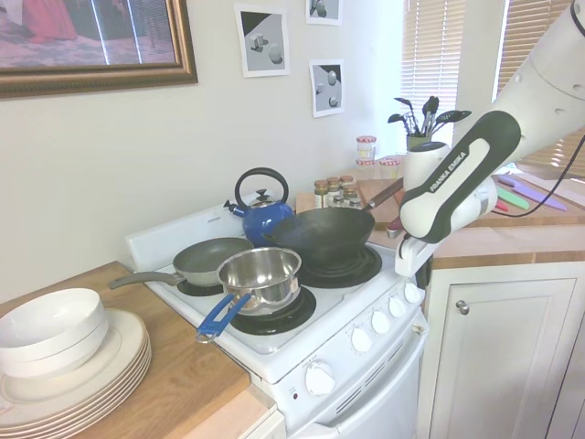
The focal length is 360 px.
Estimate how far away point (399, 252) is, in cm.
71.3
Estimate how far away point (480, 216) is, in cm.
61.7
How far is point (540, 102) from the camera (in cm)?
42.5
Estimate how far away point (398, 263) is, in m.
0.735
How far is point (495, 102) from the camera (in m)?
0.467
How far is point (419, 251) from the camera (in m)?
0.739
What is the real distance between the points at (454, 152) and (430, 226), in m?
0.126
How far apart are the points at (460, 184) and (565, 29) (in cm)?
20.7
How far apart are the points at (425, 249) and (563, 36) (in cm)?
45.1
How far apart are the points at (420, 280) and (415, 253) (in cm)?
14.0
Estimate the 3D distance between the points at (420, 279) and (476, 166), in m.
0.404
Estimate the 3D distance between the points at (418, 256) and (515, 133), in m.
0.345
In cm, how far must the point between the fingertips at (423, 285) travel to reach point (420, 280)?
2.8
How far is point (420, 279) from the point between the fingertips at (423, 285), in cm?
3.1
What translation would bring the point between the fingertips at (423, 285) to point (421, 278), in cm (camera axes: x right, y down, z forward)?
-1.3, -2.1, -2.5
